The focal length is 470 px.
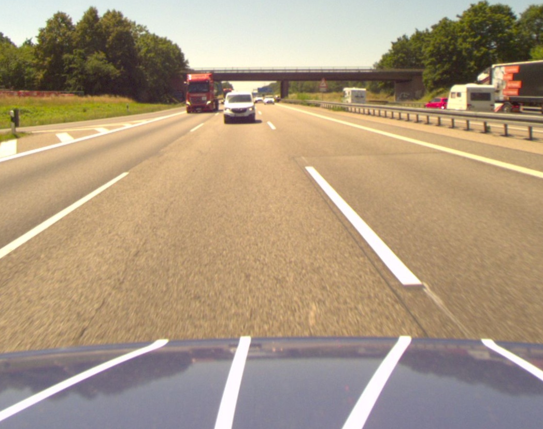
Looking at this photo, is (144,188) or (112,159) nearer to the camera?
(144,188)

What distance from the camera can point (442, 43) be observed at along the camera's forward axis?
7644cm

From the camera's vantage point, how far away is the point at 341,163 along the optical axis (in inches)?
433

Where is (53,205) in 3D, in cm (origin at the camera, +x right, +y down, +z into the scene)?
(-348, -17, 749)

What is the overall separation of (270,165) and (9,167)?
253 inches

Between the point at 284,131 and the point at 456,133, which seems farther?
the point at 284,131

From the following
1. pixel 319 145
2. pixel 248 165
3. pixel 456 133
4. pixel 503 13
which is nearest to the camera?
pixel 248 165

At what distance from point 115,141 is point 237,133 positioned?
5.17 metres

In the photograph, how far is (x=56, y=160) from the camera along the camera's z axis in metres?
12.4

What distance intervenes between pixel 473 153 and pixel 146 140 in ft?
37.3

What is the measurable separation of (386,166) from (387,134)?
7639mm

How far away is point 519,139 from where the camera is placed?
15.1m

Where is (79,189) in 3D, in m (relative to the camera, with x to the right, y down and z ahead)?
(-3.52, -0.46, 8.52)

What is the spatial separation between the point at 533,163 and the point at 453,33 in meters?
76.4

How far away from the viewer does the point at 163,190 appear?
8520mm

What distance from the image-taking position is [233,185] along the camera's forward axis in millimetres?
8721

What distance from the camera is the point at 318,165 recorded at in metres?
10.7

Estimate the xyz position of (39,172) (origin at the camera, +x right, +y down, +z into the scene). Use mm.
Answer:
(-5386, -984, 10674)

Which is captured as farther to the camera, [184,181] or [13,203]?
[184,181]

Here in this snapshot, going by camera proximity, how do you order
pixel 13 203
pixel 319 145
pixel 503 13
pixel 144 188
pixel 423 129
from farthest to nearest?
pixel 503 13 > pixel 423 129 > pixel 319 145 > pixel 144 188 > pixel 13 203

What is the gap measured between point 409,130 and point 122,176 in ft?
41.2

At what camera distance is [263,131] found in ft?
66.2

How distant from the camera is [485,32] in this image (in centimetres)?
7362
